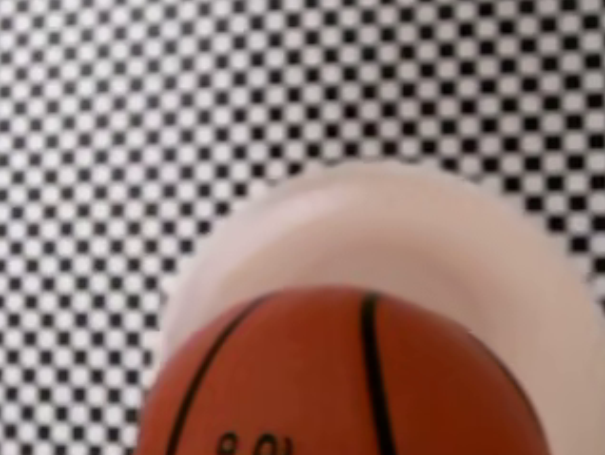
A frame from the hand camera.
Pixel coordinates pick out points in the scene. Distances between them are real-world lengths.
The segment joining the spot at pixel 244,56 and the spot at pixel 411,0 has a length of 5.9 centimetres.
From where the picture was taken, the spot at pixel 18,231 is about 23.5 centimetres away.
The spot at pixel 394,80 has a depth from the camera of 22.1 centimetres.
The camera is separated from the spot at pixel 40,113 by 23.4 centimetres.
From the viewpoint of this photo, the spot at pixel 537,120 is 21.6 centimetres away.
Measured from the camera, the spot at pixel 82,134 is 23.2 centimetres away.
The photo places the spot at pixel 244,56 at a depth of 22.5 centimetres.
